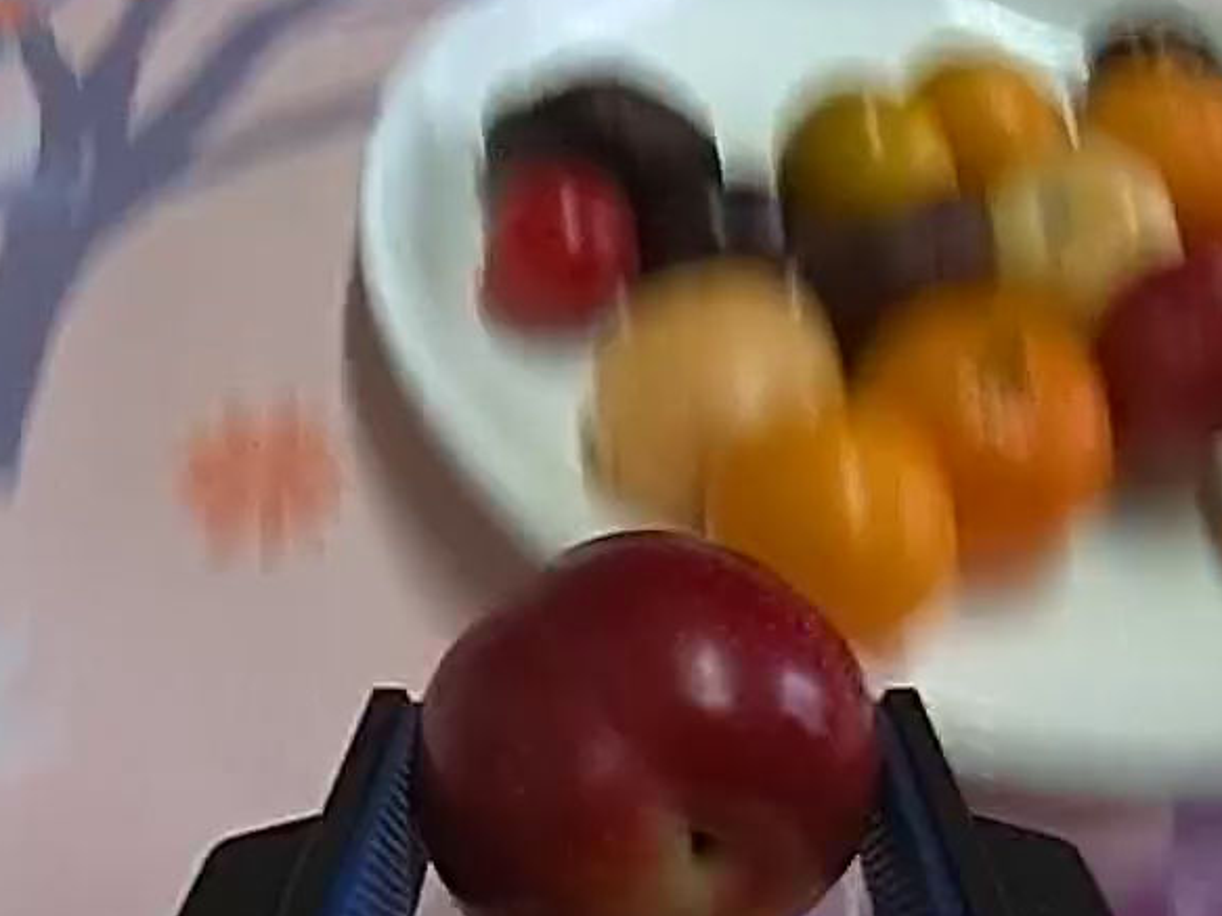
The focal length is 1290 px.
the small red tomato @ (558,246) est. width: 28 mm
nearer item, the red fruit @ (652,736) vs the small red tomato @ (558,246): the red fruit
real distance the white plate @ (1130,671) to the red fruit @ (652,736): 134 mm
